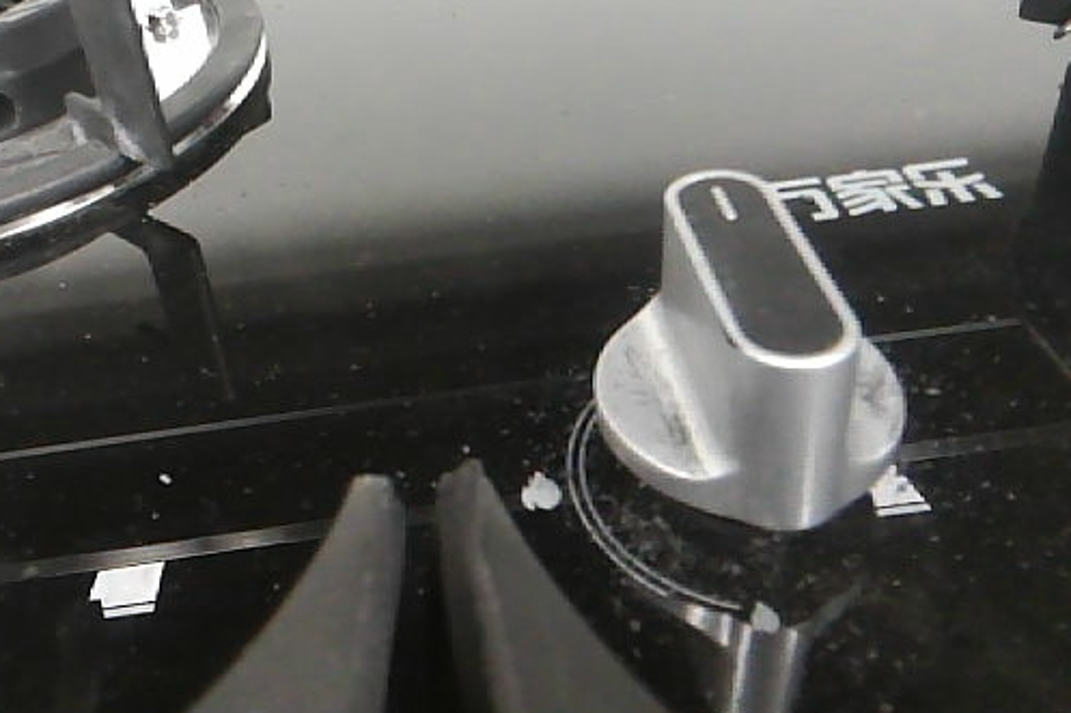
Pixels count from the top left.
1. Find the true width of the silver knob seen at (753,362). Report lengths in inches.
I'd put it at 1.5 inches.
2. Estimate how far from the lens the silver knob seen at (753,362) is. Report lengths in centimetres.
It's about 12.6 centimetres away.
